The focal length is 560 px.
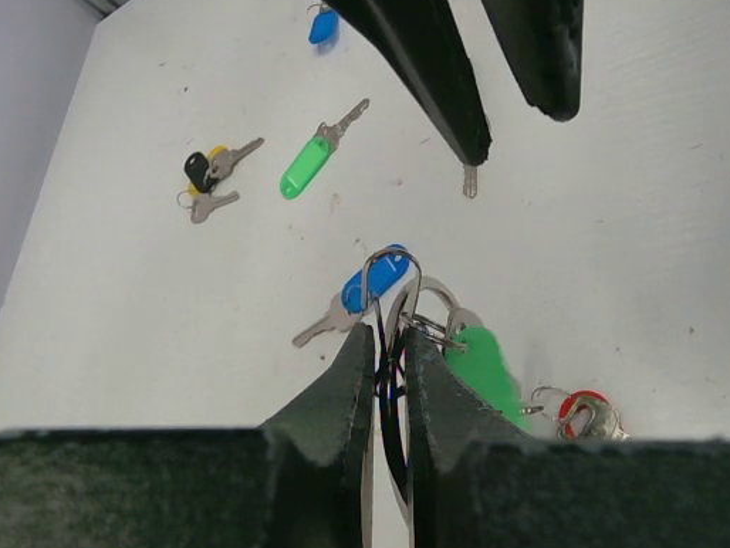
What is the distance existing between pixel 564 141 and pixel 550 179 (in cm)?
2.2

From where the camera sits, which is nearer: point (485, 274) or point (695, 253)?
point (695, 253)

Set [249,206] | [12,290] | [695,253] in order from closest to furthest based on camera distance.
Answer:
[695,253]
[249,206]
[12,290]

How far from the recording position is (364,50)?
0.400 m

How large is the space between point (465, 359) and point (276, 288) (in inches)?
9.67

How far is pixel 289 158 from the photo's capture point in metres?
0.409

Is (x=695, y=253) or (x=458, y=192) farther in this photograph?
(x=458, y=192)

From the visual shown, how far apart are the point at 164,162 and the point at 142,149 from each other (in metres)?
0.052

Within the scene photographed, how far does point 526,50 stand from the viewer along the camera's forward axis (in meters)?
0.091

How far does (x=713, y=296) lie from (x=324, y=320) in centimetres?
20.2

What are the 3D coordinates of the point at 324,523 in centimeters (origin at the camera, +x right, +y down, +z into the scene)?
(-0.3, 2.1, 4.6)

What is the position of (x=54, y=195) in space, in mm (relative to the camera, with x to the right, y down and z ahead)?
(-352, -90, 647)

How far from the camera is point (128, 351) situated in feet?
1.467

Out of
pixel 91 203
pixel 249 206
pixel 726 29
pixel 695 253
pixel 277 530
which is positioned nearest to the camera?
pixel 277 530

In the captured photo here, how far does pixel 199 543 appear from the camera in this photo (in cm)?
3.1

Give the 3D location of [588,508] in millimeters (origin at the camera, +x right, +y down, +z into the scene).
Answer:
(13, 13, 31)

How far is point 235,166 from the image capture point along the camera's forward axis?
44.7 centimetres

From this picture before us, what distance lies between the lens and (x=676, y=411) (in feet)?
0.681

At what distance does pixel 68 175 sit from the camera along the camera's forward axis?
2.112 ft

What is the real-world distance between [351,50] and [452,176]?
0.158m

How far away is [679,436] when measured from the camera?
20.4 centimetres

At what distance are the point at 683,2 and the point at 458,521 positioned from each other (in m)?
0.313
